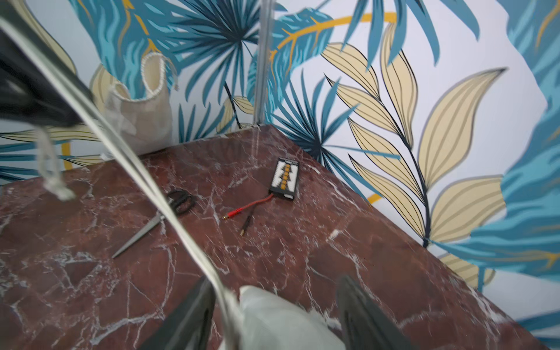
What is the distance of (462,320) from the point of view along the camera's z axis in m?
0.350

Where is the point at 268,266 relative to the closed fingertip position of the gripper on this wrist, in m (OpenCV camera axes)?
(-0.014, 0.115, 0.274)

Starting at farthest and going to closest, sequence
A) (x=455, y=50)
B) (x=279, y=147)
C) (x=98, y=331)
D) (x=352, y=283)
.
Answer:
(x=279, y=147)
(x=455, y=50)
(x=98, y=331)
(x=352, y=283)

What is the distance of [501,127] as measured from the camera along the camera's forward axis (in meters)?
0.325

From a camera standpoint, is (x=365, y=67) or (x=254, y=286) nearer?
(x=254, y=286)

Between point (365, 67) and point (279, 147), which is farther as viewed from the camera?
point (279, 147)

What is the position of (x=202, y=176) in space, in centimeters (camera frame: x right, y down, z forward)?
(-19.0, 1.1, 51.6)

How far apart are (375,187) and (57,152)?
0.817 meters

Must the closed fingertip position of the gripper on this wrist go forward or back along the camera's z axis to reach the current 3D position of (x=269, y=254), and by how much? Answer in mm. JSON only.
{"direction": "forward", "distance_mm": 292}

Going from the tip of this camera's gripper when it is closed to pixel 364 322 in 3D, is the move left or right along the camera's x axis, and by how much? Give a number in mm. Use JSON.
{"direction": "right", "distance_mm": 31}

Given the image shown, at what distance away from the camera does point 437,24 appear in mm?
348

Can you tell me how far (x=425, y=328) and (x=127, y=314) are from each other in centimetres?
47.5

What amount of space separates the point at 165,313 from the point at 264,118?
2.172 ft

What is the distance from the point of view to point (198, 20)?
52.9 cm

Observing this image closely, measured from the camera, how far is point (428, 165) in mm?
418

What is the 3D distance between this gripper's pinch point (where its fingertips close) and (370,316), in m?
0.043

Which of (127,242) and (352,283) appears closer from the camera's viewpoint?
(352,283)

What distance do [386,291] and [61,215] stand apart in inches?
25.11

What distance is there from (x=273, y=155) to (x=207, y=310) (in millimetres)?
563

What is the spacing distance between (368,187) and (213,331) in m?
0.459

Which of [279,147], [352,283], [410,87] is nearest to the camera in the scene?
[352,283]

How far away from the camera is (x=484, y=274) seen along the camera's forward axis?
393 mm

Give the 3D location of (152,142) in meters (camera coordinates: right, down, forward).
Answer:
(-0.295, -0.066, 0.471)

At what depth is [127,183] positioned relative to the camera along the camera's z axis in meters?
0.463

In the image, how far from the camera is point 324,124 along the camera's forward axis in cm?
58.7

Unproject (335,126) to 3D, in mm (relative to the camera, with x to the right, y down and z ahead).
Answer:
(172, -123, 563)

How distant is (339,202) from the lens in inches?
20.46
